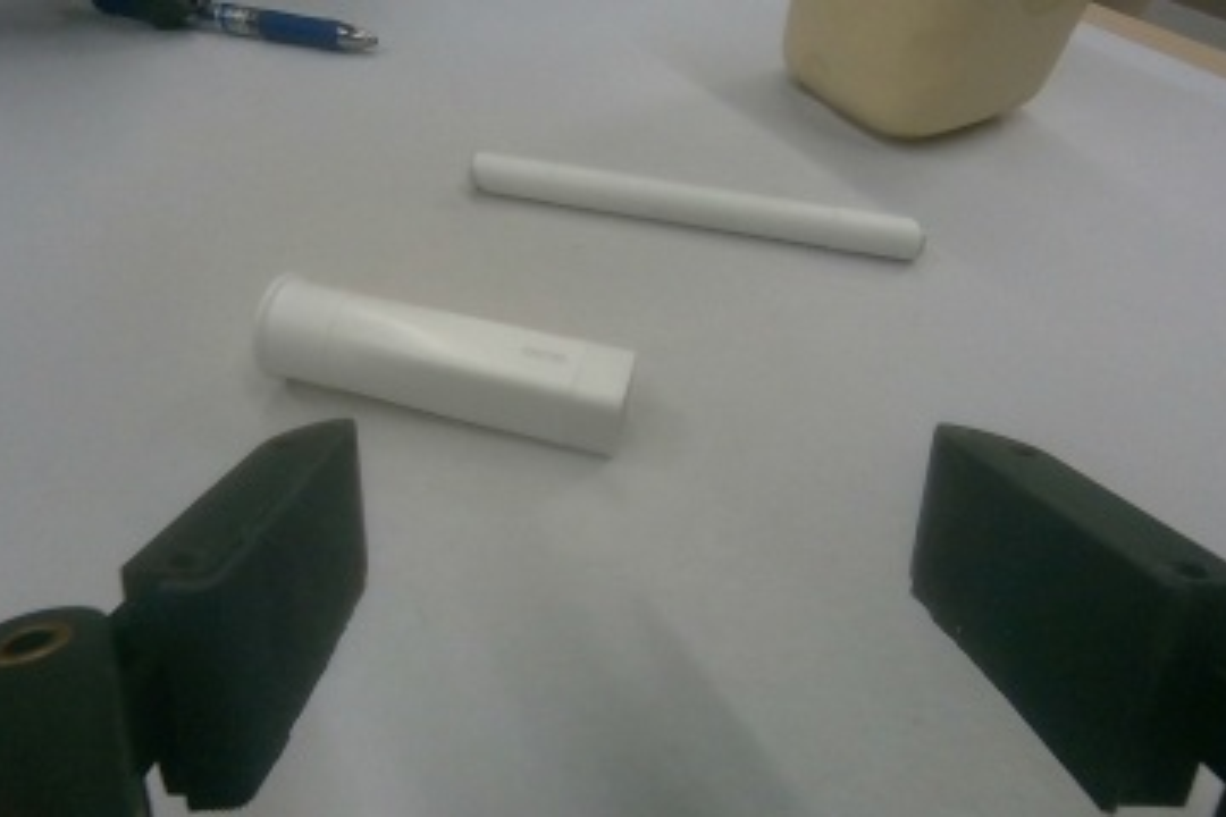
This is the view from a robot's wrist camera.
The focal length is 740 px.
Q1. Not the length, the width: how wide is the short white tube seen at (447,362) in centimeters? Answer in JSON.
A1. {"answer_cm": 2.5}

Q2. Guess the length of the short white tube seen at (447,362). I need it in centimeters. Answer in JSON.
A2. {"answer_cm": 9.0}

Q3. Depth reading at the long white stick seen at (696,205) in centimeters? Answer in JSON.
A3. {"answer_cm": 24.0}

Q4. Out of the short white tube seen at (447,362) and the tan square cup seen at (924,59), which is closer in? Answer in JSON.
A4. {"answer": "short white tube"}

